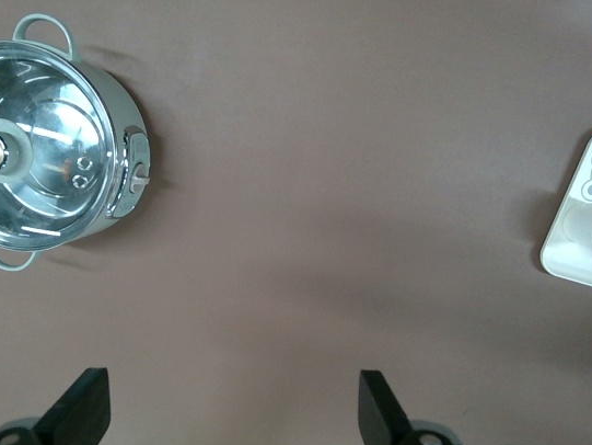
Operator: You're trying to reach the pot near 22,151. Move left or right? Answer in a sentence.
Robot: In the photo, the pot near 22,151 is found to the left of the gripper.
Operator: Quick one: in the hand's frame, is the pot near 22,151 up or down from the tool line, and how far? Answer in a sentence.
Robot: For the arm to point straight at the pot near 22,151, its up/down shift in the gripper frame is 12.4 cm up.
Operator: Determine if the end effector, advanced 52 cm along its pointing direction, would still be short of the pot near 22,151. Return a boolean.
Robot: false
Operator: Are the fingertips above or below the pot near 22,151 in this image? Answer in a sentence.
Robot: In the image, the fingertips are below the pot near 22,151.
